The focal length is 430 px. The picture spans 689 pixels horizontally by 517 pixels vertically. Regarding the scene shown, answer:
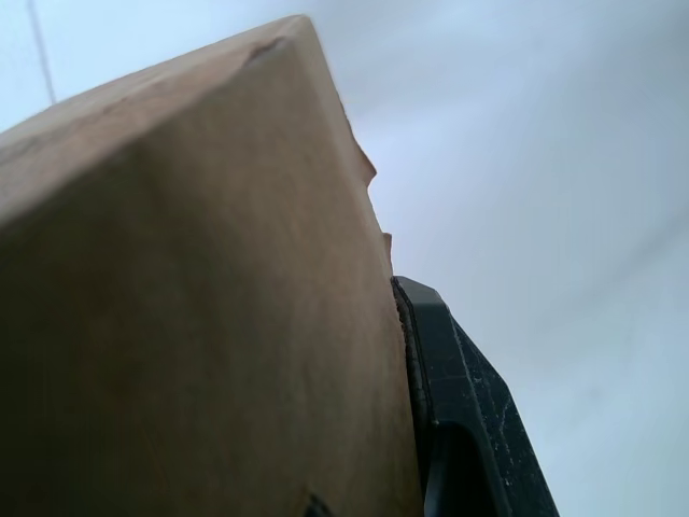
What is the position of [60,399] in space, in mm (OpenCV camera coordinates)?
(-26, 13, 38)

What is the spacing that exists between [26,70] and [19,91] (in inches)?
0.60

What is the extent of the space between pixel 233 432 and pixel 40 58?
1.124 ft

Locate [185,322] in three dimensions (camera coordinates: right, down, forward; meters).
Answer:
(-0.018, 0.007, 0.047)

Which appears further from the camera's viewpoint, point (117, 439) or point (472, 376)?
point (472, 376)

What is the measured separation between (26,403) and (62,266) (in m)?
0.012

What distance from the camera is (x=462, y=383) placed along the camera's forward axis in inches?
2.53

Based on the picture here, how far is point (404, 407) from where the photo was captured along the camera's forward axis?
65mm

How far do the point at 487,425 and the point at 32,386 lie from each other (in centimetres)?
5.5

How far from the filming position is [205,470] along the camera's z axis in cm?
4.4

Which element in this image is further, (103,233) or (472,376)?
(472,376)

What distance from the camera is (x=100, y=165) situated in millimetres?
44

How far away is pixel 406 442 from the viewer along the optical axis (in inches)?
2.47

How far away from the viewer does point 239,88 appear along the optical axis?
2.72 inches

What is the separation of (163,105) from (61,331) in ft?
0.109

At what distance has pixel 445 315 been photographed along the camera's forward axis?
7.5 cm

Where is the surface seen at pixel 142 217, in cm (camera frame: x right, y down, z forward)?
(-2.2, -0.5, 4.7)

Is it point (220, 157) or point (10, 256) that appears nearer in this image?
point (10, 256)

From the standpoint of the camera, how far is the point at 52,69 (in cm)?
28.0

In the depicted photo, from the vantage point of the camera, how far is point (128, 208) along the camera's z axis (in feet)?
0.151
